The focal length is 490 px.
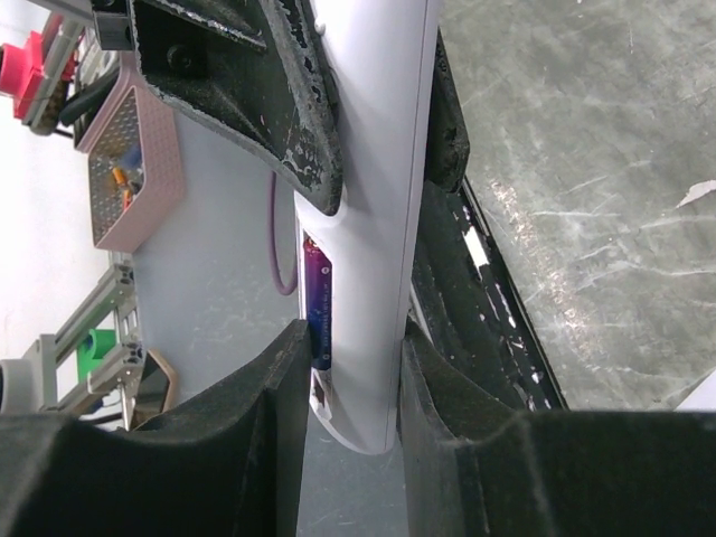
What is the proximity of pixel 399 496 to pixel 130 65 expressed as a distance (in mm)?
652

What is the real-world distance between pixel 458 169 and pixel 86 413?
84.8 cm

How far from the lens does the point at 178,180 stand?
0.630 meters

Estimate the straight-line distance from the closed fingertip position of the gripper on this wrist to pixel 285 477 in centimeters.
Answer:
6.3

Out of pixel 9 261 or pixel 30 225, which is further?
pixel 30 225

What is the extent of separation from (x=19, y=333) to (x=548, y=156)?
8.420ft

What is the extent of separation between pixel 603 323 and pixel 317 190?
235mm

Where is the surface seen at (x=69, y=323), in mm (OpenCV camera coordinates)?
(-478, 92, 819)

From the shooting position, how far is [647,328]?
0.840 ft

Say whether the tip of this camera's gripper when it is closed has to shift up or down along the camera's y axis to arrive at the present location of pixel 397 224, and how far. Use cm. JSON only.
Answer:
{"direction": "up", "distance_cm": 2.8}

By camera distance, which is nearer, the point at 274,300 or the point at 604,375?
the point at 604,375

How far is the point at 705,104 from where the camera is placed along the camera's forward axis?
249mm

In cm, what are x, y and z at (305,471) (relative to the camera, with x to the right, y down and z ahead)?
(-4.4, 17.4, 41.8)

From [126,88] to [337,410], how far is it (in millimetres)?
683

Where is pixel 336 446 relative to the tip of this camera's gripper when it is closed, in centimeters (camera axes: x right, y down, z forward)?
(-1.7, 12.8, 24.9)

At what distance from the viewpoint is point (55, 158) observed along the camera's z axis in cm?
281.8

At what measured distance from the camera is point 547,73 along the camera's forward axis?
31.3 centimetres

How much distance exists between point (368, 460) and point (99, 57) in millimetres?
766

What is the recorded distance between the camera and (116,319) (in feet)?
2.395

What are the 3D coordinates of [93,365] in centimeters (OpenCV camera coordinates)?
(-40.5, 14.8, 75.5)

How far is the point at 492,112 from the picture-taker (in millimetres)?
338

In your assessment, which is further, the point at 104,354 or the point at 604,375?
the point at 104,354

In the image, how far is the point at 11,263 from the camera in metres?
2.376

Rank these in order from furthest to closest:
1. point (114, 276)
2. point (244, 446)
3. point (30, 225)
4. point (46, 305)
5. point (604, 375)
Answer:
1. point (30, 225)
2. point (46, 305)
3. point (114, 276)
4. point (604, 375)
5. point (244, 446)

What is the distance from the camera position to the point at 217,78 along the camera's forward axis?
12.9 centimetres

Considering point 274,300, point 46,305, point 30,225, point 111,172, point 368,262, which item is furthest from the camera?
point 30,225

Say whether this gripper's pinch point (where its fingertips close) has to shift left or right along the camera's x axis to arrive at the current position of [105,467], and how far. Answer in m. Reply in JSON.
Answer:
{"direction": "left", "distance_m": 0.019}
